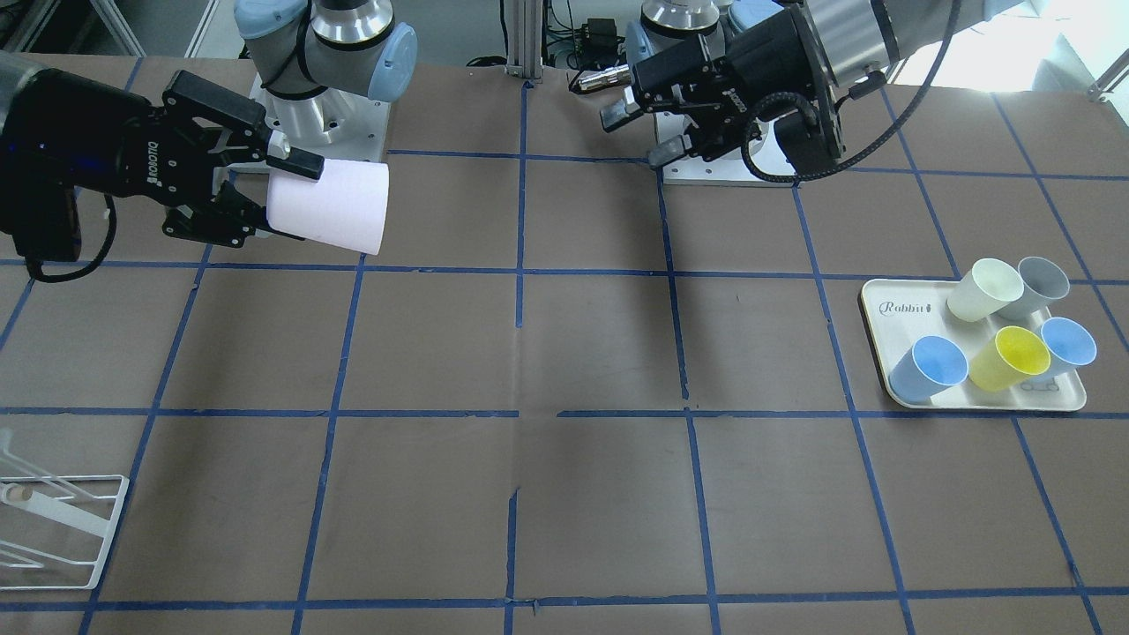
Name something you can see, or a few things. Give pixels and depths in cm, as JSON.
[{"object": "yellow plastic cup", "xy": [1017, 354], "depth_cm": 88.0}, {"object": "cream plastic tray", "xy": [899, 314], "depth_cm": 95.9}, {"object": "cream plastic cup", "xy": [990, 284], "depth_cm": 93.8}, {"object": "aluminium frame post", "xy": [525, 17], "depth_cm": 109.0}, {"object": "grey plastic cup", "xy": [1043, 283], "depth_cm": 93.7}, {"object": "white wire cup rack", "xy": [54, 531], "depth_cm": 74.4}]
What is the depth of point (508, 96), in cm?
115.8
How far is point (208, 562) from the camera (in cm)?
74.2
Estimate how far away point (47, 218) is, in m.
0.38
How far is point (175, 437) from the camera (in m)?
0.81
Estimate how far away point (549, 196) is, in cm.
104.5
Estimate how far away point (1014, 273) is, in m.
0.91
